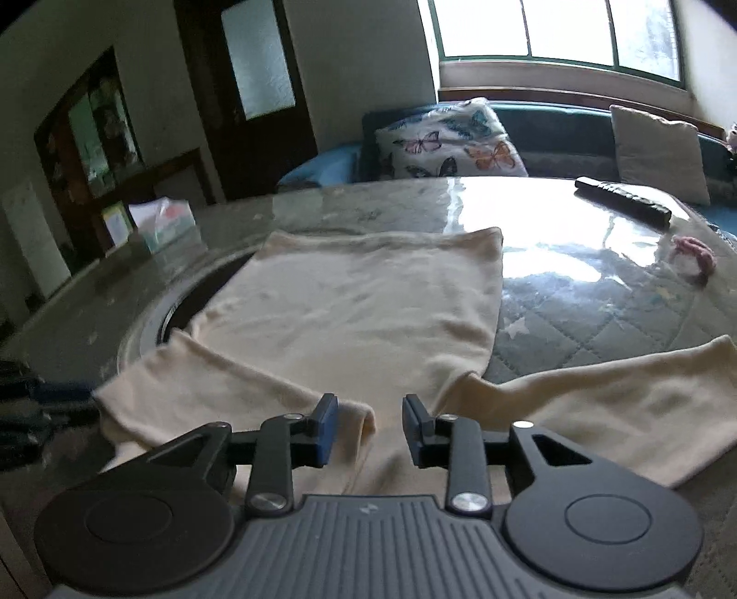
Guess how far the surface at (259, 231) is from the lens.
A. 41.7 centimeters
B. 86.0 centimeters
A
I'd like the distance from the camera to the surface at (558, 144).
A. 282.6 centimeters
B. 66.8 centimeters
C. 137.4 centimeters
C
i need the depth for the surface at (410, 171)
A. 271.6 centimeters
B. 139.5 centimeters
B
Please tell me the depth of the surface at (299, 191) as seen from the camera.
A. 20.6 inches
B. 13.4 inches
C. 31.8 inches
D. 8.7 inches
A
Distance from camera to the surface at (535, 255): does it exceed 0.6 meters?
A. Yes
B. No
B
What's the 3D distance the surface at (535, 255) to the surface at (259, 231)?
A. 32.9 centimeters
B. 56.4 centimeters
A
